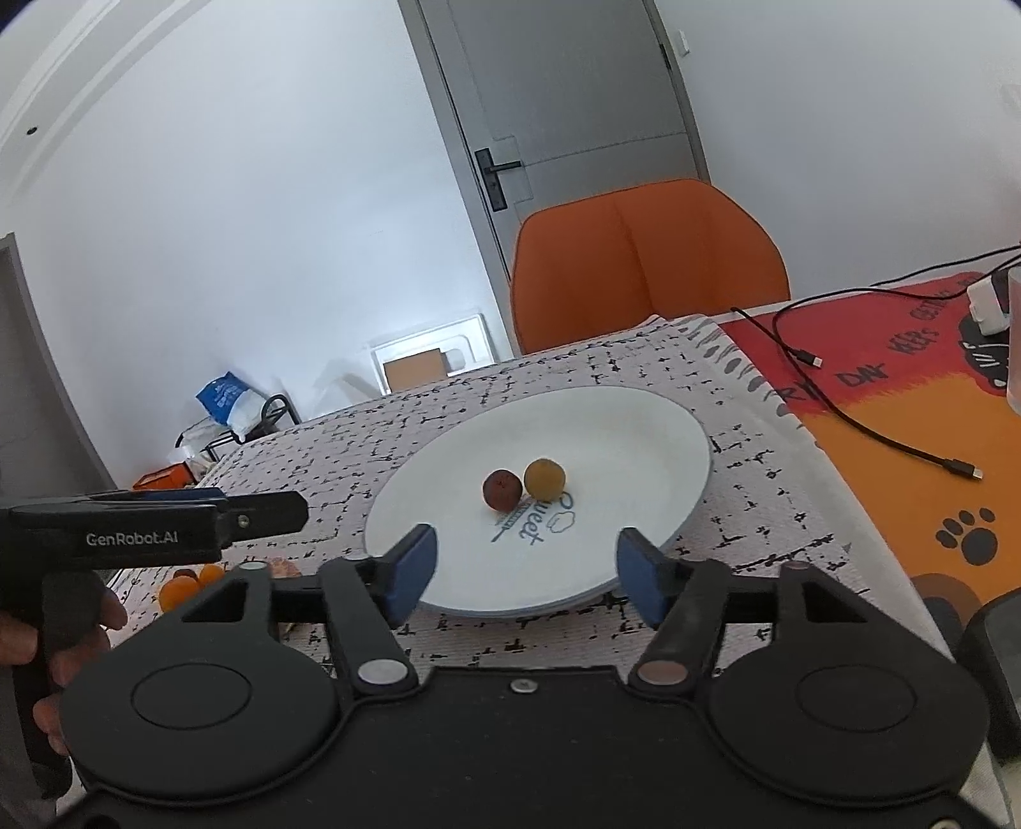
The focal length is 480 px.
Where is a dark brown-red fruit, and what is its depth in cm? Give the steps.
Location: (501, 490)
Edge pixels: (493, 509), (512, 472)
Size in pixels = √((512 − 493)² + (509 − 472)²) = 42 px
Real size ≈ 2.6 cm
Distance from the camera = focal length × real size ÷ size in pixels = 480 × 2.6 ÷ 42 = 29.7 cm
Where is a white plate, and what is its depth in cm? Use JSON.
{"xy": [632, 453], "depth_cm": 29.8}
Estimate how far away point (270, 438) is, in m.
0.598
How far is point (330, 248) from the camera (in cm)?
163.5
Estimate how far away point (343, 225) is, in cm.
159.7
